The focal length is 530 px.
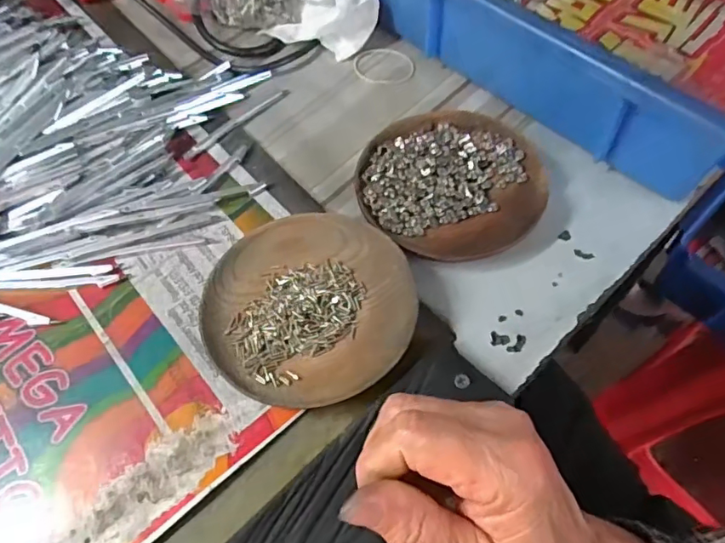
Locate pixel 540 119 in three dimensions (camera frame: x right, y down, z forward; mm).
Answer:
(124, -105, 366)

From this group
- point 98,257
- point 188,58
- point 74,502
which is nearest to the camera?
point 74,502

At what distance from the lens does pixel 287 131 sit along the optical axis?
0.382 metres

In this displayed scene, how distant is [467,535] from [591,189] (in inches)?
9.43

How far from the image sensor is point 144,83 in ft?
1.232

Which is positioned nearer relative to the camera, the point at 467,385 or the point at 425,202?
the point at 467,385

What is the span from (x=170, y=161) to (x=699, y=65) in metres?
0.385

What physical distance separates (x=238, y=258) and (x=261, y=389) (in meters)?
0.083

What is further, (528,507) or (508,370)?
(508,370)

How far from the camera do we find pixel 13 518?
0.252 meters

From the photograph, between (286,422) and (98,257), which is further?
(98,257)

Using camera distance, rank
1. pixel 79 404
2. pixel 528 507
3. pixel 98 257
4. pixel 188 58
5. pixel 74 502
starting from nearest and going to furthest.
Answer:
pixel 528 507 → pixel 74 502 → pixel 79 404 → pixel 98 257 → pixel 188 58

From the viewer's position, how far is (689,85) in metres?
0.382

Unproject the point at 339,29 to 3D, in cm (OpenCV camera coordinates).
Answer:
(-1.8, -19.1, 41.5)

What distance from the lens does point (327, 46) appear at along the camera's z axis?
1.366 ft

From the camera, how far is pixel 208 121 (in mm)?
385

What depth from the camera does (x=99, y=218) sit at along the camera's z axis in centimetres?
32.9

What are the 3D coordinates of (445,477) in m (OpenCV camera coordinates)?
(0.029, 0.073, 0.187)

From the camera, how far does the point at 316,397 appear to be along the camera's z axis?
0.871ft

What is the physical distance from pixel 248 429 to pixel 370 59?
0.294 metres

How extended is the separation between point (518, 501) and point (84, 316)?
10.12 inches

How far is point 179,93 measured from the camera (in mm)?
381

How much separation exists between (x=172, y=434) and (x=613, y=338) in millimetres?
897
